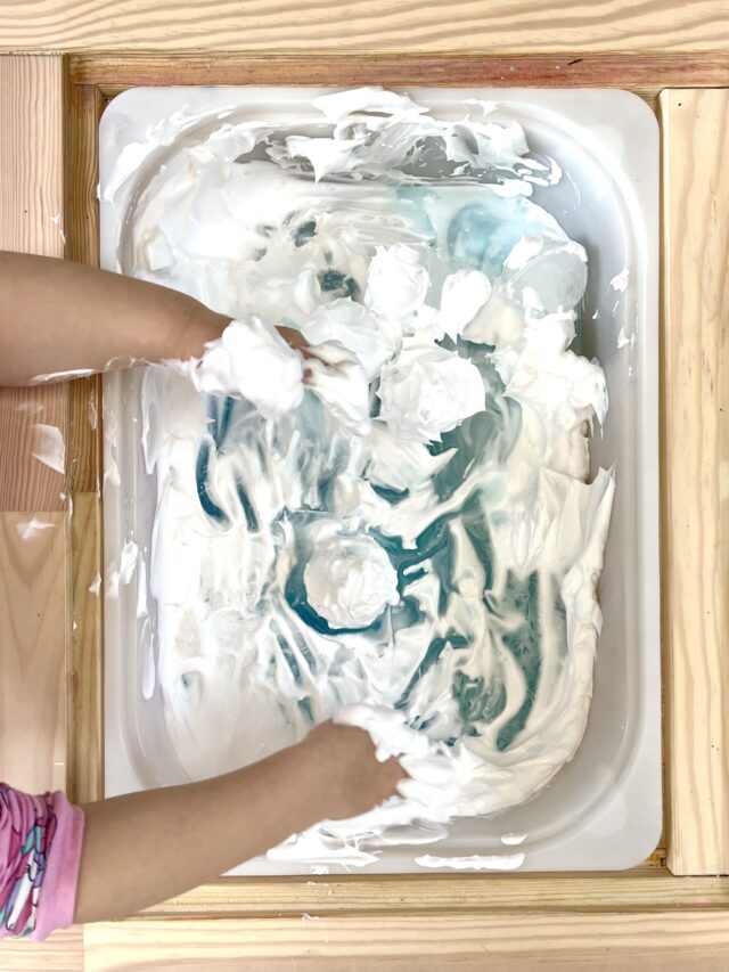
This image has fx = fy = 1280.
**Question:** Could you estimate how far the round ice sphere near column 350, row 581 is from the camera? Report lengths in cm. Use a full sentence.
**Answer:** The round ice sphere near column 350, row 581 appears at a camera distance of 93.9 cm.

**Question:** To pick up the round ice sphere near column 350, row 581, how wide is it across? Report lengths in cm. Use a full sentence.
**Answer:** To grasp the round ice sphere near column 350, row 581, the gripper must open about 7.0 cm.

